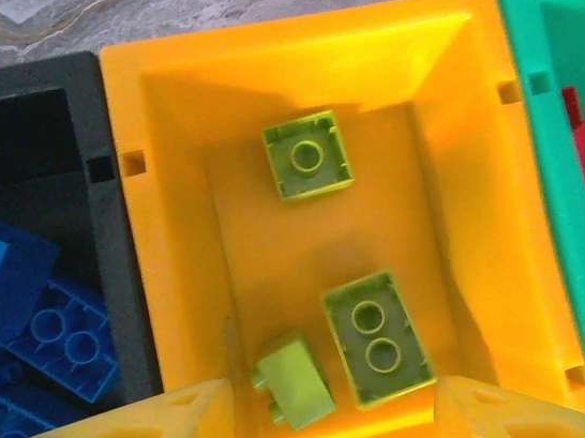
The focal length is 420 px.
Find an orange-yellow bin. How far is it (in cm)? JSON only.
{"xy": [441, 207], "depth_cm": 18.2}
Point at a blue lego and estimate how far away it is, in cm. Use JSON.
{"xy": [15, 258], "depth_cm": 14.4}
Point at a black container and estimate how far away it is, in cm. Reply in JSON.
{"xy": [48, 172], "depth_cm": 17.9}
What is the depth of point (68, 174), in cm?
18.5
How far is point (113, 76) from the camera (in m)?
0.120
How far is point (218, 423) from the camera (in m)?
0.082
